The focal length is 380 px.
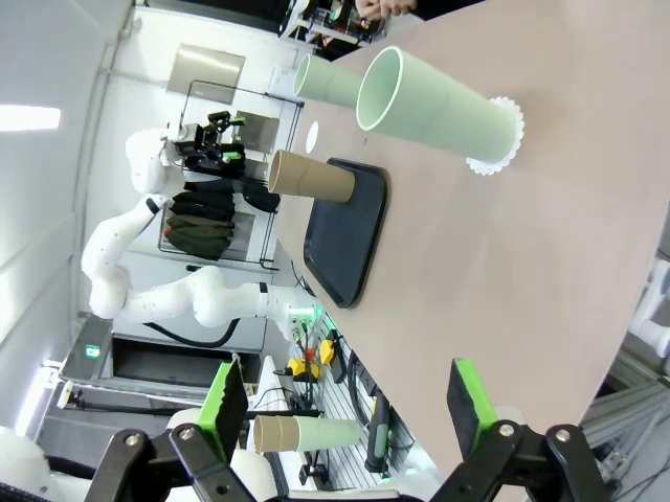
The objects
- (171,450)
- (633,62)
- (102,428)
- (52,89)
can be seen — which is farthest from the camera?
(102,428)

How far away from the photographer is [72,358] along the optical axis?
3.65 m

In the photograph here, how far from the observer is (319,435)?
82.7 cm

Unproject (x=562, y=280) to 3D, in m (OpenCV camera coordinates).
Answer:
(0.205, 0.015, 0.302)

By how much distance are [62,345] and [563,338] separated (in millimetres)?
4835

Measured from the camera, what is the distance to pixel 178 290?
1101 millimetres

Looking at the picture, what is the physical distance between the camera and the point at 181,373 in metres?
5.22

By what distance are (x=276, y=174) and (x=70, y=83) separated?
3.40 m

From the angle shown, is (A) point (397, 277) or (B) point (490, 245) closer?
(B) point (490, 245)

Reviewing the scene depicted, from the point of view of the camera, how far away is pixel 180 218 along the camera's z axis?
415.3cm

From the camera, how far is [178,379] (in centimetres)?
520.8

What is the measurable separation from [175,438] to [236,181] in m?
4.41

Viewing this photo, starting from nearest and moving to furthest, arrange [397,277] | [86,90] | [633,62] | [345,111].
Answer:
1. [633,62]
2. [397,277]
3. [345,111]
4. [86,90]

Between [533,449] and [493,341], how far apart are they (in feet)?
1.00

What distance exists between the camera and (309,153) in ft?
3.50

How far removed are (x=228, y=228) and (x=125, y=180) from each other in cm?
141.8

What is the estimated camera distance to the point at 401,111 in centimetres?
31.5

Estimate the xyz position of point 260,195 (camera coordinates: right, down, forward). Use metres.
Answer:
(-0.884, -0.806, 4.340)

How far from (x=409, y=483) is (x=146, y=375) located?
5463 mm

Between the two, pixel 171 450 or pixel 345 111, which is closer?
pixel 171 450

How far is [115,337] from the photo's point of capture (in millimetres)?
4406

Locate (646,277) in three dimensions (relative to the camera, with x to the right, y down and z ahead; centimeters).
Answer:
(24.0, 1.1, 22.3)

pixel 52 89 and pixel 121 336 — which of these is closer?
pixel 52 89
